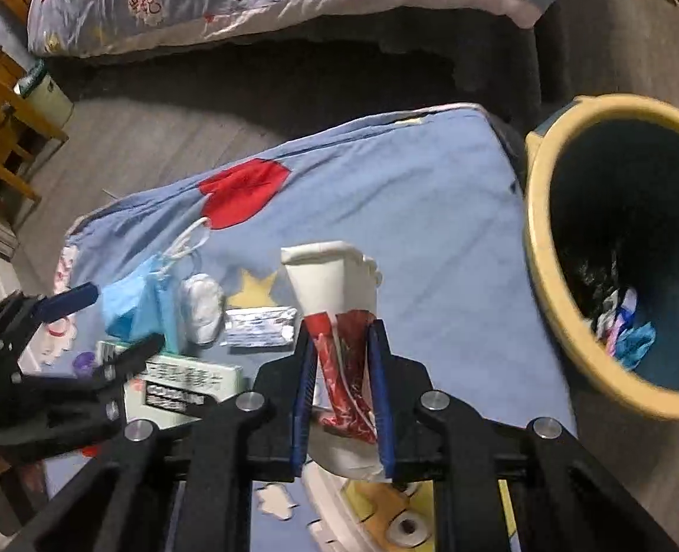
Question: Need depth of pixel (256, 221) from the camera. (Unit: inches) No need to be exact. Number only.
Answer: 12

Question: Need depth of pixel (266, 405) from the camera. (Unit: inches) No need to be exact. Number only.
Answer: 3

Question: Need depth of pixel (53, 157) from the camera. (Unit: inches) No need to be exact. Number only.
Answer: 40

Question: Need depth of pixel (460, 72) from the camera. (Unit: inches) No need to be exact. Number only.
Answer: 16

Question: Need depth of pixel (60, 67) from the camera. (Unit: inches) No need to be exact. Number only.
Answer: 43

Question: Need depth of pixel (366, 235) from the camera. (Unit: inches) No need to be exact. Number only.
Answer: 11

